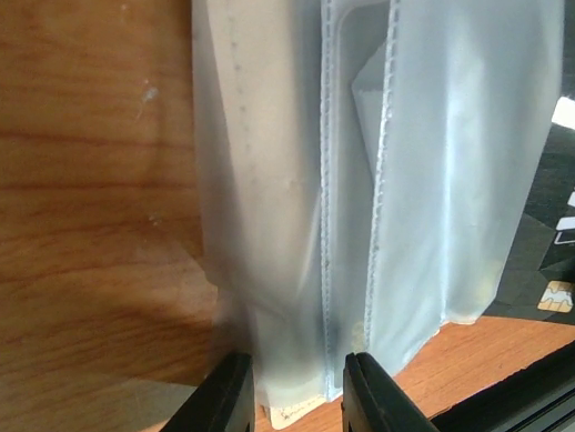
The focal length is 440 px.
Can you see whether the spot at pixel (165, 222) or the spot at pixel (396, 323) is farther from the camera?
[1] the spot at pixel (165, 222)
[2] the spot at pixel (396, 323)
2
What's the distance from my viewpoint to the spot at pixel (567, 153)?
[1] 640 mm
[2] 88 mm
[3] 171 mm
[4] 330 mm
2
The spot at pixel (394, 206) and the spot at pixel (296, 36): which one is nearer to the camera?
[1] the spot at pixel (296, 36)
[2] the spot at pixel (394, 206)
1
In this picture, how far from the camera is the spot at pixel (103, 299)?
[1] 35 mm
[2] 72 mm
2
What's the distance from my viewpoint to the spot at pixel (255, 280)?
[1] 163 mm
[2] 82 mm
2
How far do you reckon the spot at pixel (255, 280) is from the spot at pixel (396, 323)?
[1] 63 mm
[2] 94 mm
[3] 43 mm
3
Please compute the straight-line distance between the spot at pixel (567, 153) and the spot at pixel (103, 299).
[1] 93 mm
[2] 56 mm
1
